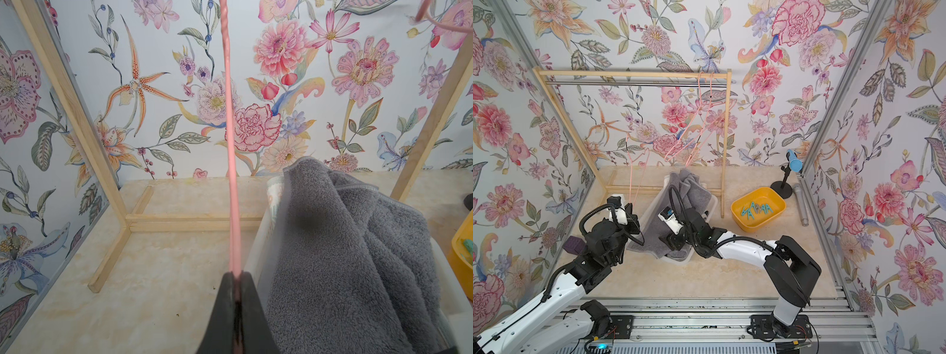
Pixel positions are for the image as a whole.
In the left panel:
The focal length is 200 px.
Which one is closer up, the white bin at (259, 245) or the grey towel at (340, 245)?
That's the grey towel.
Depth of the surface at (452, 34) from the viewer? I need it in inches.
It's about 17in away.
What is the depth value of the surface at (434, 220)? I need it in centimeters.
Close to 47cm.
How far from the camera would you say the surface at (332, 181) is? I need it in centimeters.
It's 33cm away.
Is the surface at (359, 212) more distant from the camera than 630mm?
no
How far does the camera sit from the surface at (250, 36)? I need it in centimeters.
Looks like 44cm.
